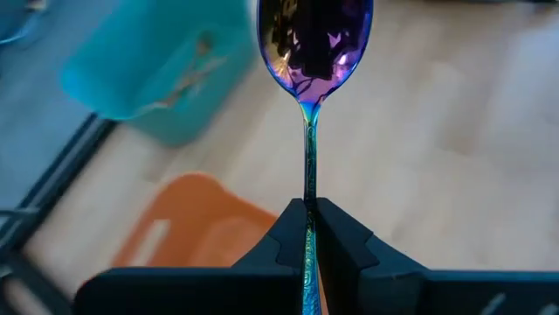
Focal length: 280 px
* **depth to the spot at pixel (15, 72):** 79 inches.
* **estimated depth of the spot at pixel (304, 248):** 3 inches.
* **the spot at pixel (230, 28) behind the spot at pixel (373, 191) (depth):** 6 inches.
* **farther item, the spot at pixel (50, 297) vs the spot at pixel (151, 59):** The spot at pixel (151, 59).
